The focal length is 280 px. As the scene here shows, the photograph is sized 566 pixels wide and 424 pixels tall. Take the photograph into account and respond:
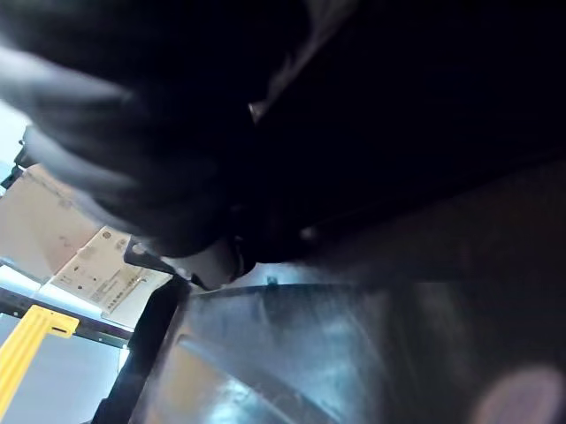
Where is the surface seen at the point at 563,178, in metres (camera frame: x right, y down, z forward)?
(0.072, -0.011, 0.068)

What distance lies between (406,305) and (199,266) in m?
0.066

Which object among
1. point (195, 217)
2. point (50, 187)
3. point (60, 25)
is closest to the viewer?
point (60, 25)

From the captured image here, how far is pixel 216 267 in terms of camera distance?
0.327 ft

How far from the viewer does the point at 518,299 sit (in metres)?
0.065

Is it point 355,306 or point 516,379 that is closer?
point 516,379

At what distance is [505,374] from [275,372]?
0.067 meters

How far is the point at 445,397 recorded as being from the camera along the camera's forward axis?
2.69 inches

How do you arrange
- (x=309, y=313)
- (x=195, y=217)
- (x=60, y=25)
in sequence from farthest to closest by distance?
1. (x=309, y=313)
2. (x=195, y=217)
3. (x=60, y=25)

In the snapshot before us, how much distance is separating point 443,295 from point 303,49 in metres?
0.076

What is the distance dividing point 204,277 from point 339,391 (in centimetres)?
5.7

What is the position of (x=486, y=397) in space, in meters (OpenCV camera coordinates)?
(0.049, 0.039, 0.063)

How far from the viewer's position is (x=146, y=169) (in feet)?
0.205

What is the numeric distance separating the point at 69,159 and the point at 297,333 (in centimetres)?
8.7

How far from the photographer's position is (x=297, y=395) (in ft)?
0.306

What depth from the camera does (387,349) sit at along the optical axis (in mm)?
80

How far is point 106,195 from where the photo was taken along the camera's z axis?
2.54 inches

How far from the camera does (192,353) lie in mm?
134

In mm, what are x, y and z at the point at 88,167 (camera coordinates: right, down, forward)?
(-39, -13, 61)

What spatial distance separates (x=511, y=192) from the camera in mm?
74

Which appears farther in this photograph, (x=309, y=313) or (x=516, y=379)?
(x=309, y=313)

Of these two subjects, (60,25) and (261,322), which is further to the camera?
(261,322)
